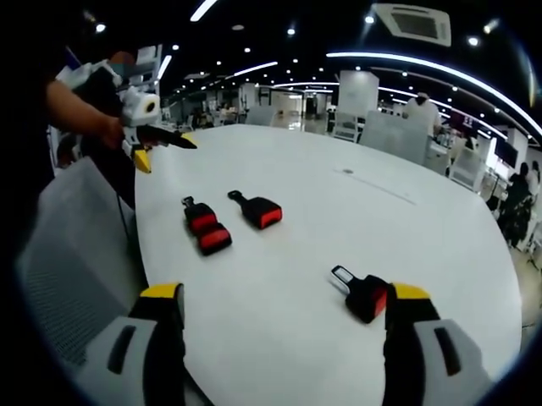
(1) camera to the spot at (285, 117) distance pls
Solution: 5.66 m
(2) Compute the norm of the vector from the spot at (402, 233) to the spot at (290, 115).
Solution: 6.34 m
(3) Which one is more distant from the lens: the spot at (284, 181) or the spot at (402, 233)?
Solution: The spot at (284, 181)
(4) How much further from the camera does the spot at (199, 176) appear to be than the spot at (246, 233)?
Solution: 0.22 m
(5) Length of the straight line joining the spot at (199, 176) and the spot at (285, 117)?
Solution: 5.98 m
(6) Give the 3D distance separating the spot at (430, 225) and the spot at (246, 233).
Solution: 0.42 m
